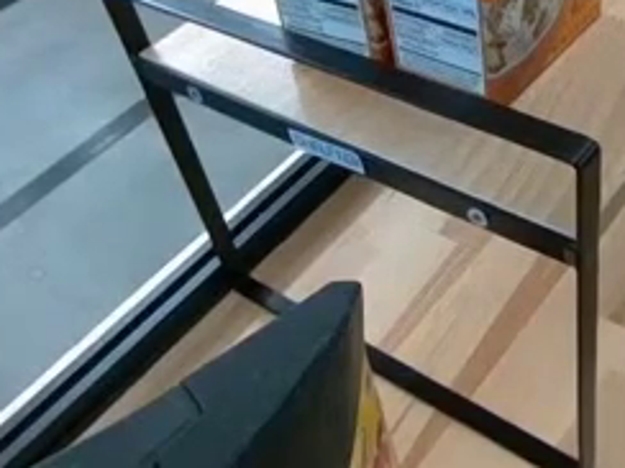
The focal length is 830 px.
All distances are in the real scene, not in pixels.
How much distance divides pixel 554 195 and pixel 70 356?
0.270m

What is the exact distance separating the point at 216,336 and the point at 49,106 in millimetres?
1889

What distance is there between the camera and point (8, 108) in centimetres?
221.1

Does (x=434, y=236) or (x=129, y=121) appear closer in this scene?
(x=434, y=236)

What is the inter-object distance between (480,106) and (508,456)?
181 mm

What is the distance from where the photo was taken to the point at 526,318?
1.270ft

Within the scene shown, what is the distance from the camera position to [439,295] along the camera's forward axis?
0.408 m

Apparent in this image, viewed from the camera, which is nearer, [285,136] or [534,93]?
[534,93]

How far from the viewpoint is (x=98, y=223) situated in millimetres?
1824

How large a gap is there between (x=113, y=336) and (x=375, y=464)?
7.82 inches

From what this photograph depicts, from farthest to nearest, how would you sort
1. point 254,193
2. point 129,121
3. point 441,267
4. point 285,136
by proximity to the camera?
point 129,121, point 254,193, point 441,267, point 285,136

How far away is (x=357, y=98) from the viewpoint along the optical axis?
0.937ft

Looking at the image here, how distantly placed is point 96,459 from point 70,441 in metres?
0.358

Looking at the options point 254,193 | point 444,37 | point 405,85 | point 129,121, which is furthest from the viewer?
point 129,121

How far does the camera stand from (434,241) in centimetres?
43.3

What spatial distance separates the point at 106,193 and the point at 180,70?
1.616 m

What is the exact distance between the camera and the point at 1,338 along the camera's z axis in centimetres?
166.2

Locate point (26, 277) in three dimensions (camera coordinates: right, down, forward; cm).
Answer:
(-54.9, 8.1, 176.2)

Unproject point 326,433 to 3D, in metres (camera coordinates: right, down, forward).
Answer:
(0.002, 0.020, 0.087)

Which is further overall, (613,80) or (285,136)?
(285,136)

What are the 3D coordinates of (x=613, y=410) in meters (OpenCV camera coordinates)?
(0.129, 0.076, 0.344)

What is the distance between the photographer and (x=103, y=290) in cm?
168.7

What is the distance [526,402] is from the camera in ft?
1.171
